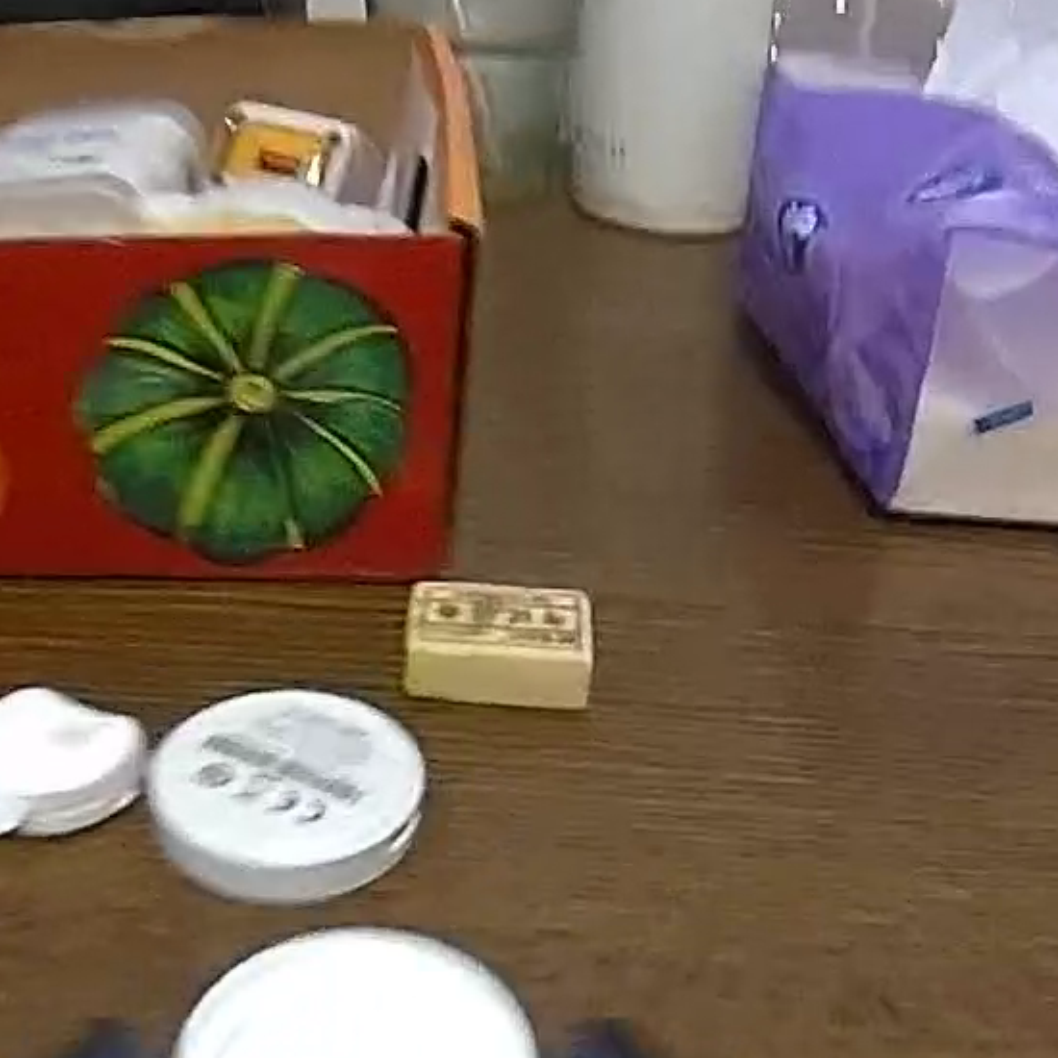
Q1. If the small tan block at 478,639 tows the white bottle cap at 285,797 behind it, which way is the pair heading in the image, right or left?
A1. right

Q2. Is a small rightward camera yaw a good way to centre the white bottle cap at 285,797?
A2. no

